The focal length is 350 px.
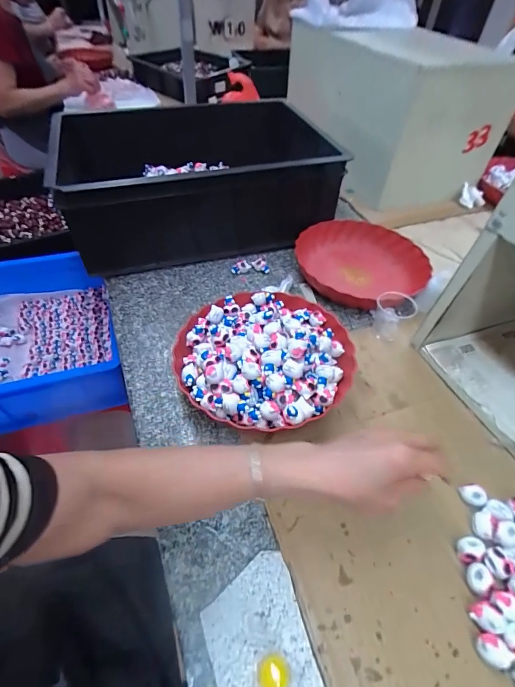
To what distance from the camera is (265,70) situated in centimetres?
157.7

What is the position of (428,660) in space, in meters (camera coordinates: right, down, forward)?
(0.153, 0.282, 0.311)

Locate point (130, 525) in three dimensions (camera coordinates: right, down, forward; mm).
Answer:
(-114, 164, 313)

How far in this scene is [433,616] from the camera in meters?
0.332

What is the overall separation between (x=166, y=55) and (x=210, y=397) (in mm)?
1912

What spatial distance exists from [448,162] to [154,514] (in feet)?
3.079

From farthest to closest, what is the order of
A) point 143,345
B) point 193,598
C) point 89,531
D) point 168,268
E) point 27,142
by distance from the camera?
point 27,142, point 168,268, point 143,345, point 193,598, point 89,531

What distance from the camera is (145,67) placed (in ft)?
5.340

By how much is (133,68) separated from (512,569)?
226.0 centimetres

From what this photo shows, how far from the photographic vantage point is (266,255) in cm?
72.4

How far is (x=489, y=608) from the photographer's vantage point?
0.325 meters

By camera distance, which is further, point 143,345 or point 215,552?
point 143,345

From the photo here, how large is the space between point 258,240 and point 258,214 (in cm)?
6.4

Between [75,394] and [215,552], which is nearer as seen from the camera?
[215,552]

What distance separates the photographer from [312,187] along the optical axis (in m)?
0.636

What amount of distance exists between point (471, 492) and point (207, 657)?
317 millimetres

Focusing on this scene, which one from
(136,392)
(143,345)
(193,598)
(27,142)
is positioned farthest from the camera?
(27,142)

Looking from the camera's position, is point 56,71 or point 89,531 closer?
point 89,531

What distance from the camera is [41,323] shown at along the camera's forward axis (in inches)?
34.43

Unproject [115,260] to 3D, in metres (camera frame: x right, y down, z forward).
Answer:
(-0.266, -0.156, 0.654)

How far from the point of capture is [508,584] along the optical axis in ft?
1.110

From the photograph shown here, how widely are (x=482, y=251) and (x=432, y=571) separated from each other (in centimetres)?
35.6

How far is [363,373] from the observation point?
1.713 feet
